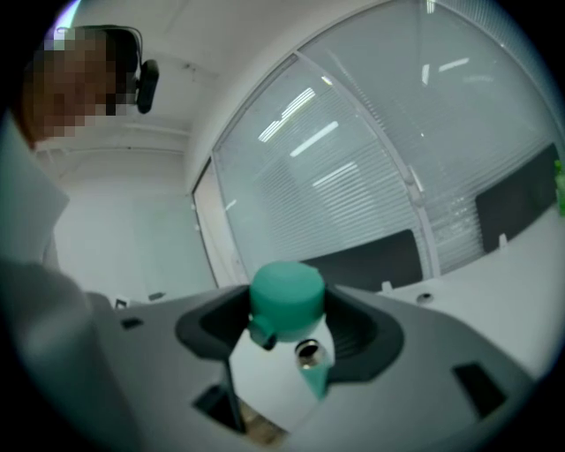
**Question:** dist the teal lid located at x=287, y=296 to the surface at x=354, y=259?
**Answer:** 56.3 centimeters

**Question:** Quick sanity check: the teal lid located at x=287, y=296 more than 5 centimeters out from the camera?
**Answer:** yes

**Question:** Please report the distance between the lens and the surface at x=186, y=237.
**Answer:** 162.4 centimeters

